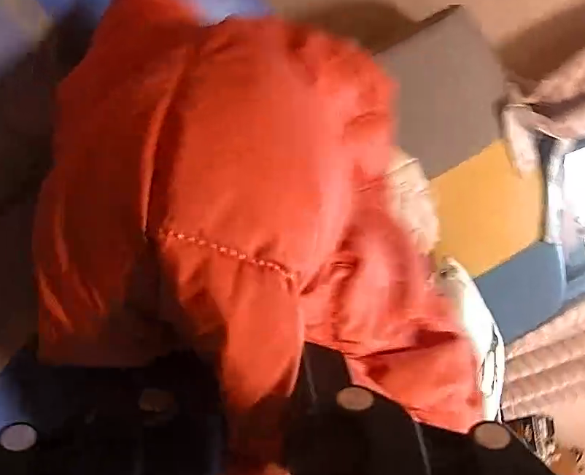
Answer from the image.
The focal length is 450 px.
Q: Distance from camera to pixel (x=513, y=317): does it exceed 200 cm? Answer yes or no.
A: no
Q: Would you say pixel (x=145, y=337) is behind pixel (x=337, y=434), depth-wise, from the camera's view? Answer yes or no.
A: yes
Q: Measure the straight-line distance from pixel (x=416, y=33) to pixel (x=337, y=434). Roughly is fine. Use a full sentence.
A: The 3D distance between pixel (x=416, y=33) and pixel (x=337, y=434) comes to 112 cm.
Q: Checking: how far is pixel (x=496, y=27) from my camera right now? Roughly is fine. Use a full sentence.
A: From where the picture was taken, pixel (x=496, y=27) is about 120 cm away.
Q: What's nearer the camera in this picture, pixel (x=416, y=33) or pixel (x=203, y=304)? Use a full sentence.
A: From the camera's viewpoint, the closer of pixel (x=416, y=33) and pixel (x=203, y=304) is pixel (x=203, y=304).
